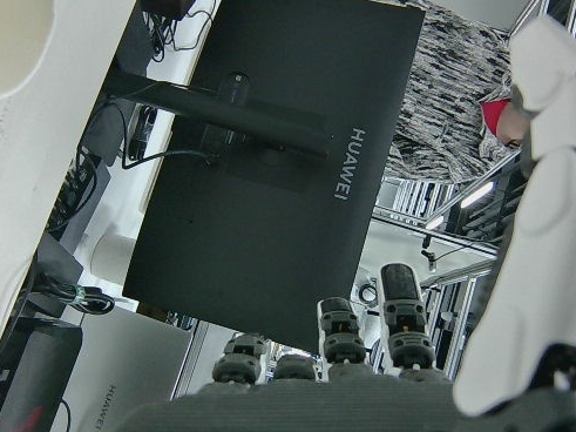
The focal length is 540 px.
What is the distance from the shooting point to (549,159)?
0.11 m

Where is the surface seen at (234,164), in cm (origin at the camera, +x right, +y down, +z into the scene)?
(-7.8, -7.4, 78.9)

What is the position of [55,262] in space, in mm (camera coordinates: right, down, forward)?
(-302, 60, 712)

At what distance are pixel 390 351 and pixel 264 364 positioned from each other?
4.8 cm

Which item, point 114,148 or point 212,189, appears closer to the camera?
point 212,189

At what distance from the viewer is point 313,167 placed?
772mm

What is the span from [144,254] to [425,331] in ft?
2.03

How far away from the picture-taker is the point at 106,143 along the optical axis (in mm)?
822

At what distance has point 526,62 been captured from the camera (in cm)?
12.9

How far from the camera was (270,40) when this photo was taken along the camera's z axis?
83.6 cm

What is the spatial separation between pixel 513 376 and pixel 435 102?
5.463 ft

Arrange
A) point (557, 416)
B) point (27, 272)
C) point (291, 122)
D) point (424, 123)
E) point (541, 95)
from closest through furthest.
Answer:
point (557, 416), point (541, 95), point (27, 272), point (291, 122), point (424, 123)

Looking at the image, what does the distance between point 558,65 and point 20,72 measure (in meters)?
0.27

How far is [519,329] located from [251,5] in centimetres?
84.8

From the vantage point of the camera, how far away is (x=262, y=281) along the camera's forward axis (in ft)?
2.42

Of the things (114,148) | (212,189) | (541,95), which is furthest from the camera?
(114,148)

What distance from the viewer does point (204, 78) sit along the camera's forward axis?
0.83 m

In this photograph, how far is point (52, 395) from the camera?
30.46 inches

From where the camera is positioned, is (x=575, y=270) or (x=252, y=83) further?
(x=252, y=83)

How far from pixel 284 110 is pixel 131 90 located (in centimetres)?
21.5

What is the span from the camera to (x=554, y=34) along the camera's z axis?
0.13 m

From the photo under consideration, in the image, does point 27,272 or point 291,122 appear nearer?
point 27,272

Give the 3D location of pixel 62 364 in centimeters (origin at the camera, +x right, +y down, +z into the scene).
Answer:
(-32.2, 21.2, 77.7)
